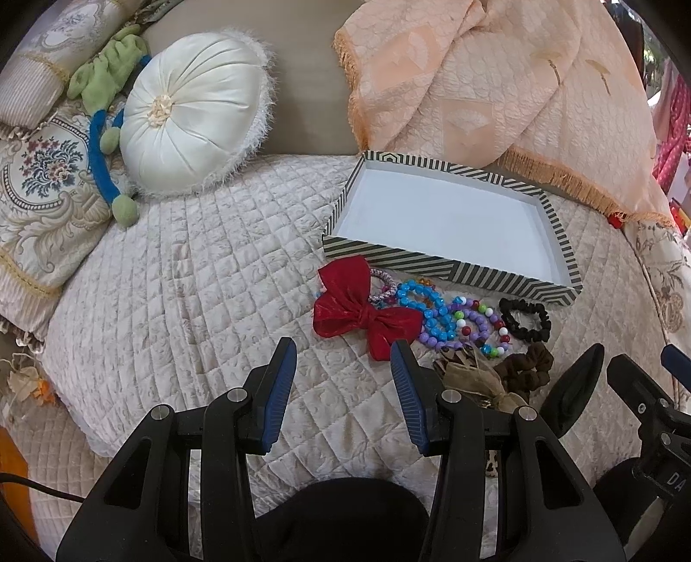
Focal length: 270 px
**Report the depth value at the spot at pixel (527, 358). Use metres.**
Approximately 0.189 m

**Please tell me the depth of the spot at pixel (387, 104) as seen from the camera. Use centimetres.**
Approximately 38.4 cm

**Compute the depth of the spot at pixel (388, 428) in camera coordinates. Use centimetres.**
Approximately 19.5 cm

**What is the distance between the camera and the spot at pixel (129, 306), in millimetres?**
Approximately 285 mm

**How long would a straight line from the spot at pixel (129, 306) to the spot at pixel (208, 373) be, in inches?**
Approximately 7.2 in

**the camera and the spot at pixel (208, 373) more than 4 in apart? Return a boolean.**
True

